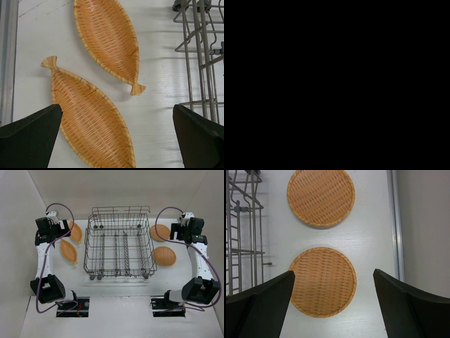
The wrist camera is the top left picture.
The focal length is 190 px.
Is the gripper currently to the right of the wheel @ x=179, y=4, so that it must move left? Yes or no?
no
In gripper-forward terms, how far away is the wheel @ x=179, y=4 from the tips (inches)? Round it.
13
